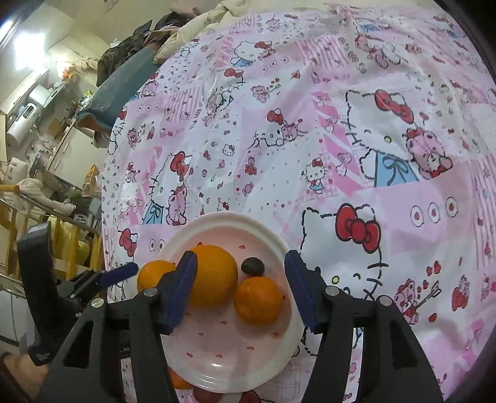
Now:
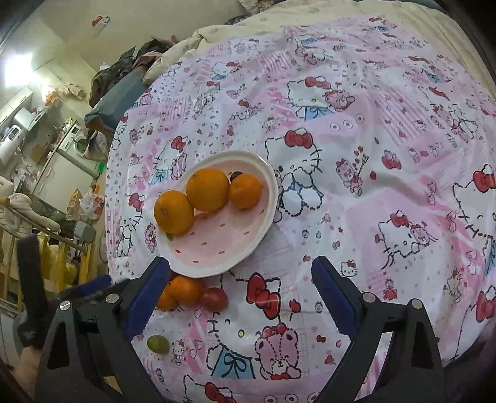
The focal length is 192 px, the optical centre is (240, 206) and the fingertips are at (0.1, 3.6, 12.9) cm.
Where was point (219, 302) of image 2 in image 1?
[209, 399]
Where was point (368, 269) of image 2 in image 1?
out of view
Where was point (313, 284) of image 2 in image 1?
out of view
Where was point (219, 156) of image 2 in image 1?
[228, 218]
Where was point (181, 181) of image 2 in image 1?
[175, 240]
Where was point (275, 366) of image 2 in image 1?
out of view
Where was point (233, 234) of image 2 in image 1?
[237, 340]
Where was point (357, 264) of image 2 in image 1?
out of view
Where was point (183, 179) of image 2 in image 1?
[178, 238]
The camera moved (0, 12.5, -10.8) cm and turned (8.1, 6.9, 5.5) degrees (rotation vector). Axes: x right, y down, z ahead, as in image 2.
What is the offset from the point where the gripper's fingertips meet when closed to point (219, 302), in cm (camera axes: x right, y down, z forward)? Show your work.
In image 1: (209, 399)
Lens distortion: too large to triangulate
Depth ≈ 19.7 cm
Right of the camera ≈ -2.4 cm
Down from the camera ≈ 10.8 cm
Offset = (right, down, depth) − fingertips = (-2.4, 10.8, 19.7) − (0.1, 3.6, 12.9) = (-2.5, 7.2, 6.8) cm
Would closing now pinch that exact spot? no
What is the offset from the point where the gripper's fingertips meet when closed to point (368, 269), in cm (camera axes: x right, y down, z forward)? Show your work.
In image 1: out of view, so can't triangulate
Depth ≈ 14.5 cm
Right of the camera ≈ 12.2 cm
Down from the camera ≈ 6.0 cm
Offset = (right, down, depth) − fingertips = (12.2, 6.0, 14.5) − (0.1, 3.6, 12.9) = (12.1, 2.4, 1.6) cm
Would closing now pinch that exact spot? no
